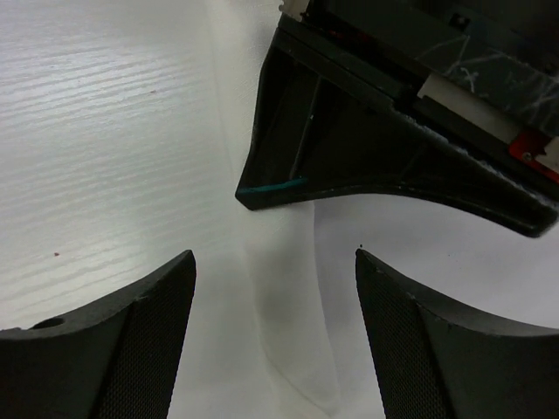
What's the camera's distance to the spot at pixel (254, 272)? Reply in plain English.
Relative to the camera, the spot at pixel (254, 272) sits at a depth of 0.198 m.
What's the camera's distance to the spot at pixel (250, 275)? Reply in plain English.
Relative to the camera, the spot at pixel (250, 275) sits at a depth of 0.198 m.
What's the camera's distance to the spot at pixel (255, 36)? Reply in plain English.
Relative to the camera, the spot at pixel (255, 36) sits at a depth of 0.185 m.
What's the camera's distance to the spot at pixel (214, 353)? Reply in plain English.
Relative to the camera, the spot at pixel (214, 353) sits at a depth of 0.197 m.
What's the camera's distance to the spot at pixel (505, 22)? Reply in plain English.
Relative to the camera, the spot at pixel (505, 22) sits at a depth of 0.084 m.
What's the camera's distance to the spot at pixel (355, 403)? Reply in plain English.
Relative to the camera, the spot at pixel (355, 403) sits at a depth of 0.223 m.
